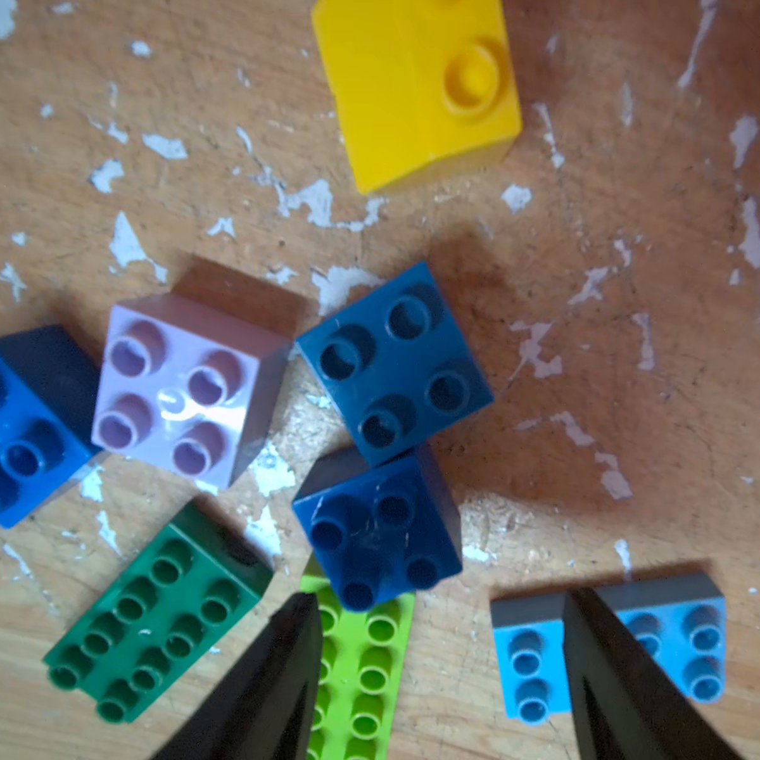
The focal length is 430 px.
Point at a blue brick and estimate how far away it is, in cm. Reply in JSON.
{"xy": [376, 526], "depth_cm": 9.9}
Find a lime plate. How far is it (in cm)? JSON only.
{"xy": [367, 657], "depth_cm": 12.1}
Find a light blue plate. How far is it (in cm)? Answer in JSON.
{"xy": [525, 664], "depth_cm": 12.0}
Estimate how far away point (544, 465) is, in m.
0.116
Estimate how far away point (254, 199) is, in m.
0.101
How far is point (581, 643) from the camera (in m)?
0.089
